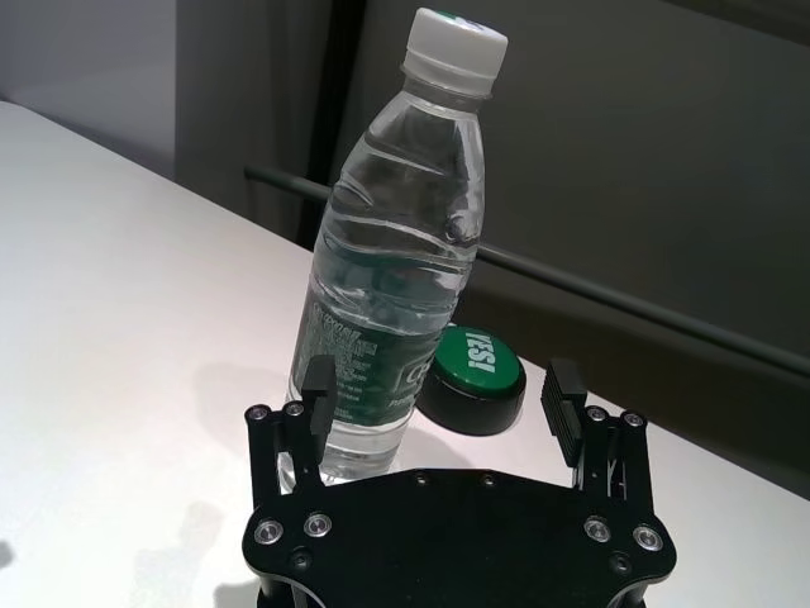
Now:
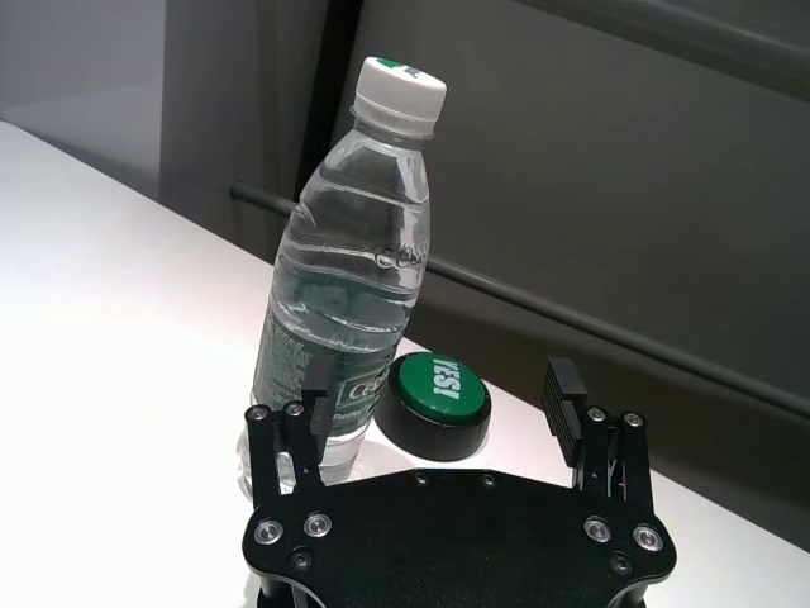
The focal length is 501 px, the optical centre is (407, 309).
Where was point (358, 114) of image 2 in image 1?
[410, 72]
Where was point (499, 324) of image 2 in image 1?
[519, 300]
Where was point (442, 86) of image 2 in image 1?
[503, 38]
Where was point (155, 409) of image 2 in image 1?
[185, 396]
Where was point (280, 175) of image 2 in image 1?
[292, 156]
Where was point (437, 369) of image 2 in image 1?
[470, 342]
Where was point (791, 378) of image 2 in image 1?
out of view
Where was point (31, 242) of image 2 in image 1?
[48, 227]
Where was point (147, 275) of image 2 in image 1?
[168, 258]
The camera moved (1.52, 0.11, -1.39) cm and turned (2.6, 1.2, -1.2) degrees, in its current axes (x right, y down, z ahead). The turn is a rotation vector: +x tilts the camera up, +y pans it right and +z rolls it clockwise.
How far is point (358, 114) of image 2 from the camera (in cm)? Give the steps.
Same point in image 1: (410, 72)
Lens distortion: small
With the camera's turn undone = (410, 72) rotated by (-2.6, -1.2, 1.2) degrees = (404, 99)
Parallax in x = 404 - 358 = 46 px
Pixels from centre = 404 - 407 = -3 px
Depth = (focal length · move right - pixels from centre · move ahead) / parallax = (501 · 1.52 - (-3) · (-1.39)) / 46 = (761.52 - 4.17) / 46 = 757.35 / 46 = 16.5 cm
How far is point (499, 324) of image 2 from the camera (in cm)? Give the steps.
Same point in image 1: (519, 300)
Lens distortion: small
With the camera's turn undone = (519, 300) rotated by (-2.6, -1.2, 1.2) degrees = (508, 325)
Parallax in x = 508 - 499 = 9 px, too small to triangulate
Depth by eye ≈ 95.7 cm
